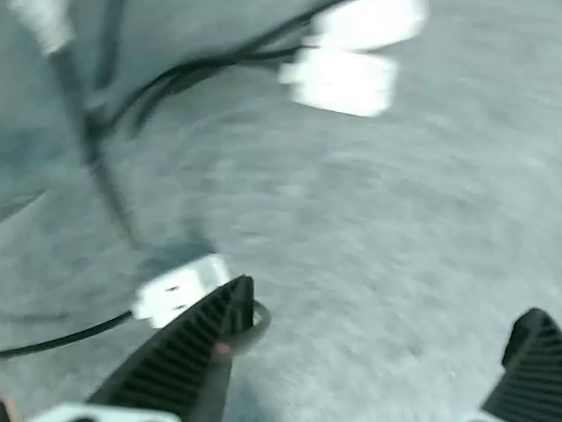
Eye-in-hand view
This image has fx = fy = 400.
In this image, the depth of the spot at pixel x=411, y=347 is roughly 261 millimeters.
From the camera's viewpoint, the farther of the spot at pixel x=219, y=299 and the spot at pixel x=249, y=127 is the spot at pixel x=249, y=127.
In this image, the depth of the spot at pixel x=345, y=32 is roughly 223 millimeters.
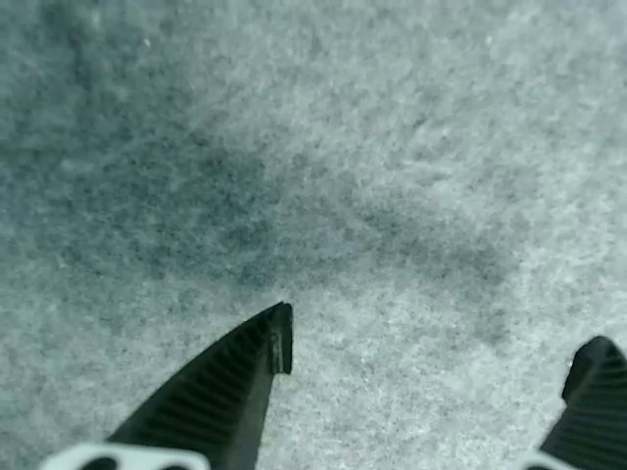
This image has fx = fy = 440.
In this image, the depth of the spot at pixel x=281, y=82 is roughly 117 millimeters.
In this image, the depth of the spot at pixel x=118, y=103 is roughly 118 millimeters.
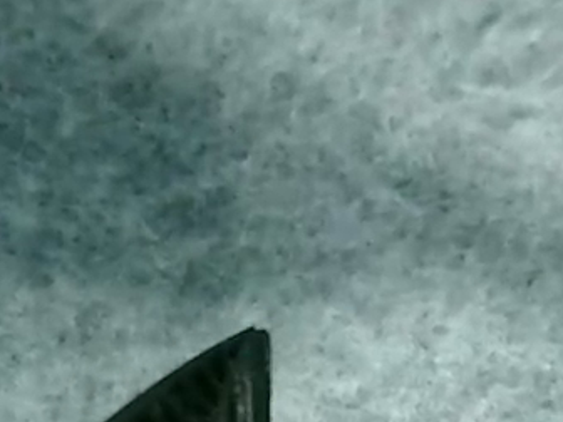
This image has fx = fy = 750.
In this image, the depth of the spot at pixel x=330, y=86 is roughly 121 millimeters.
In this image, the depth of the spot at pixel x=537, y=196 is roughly 124 millimeters.
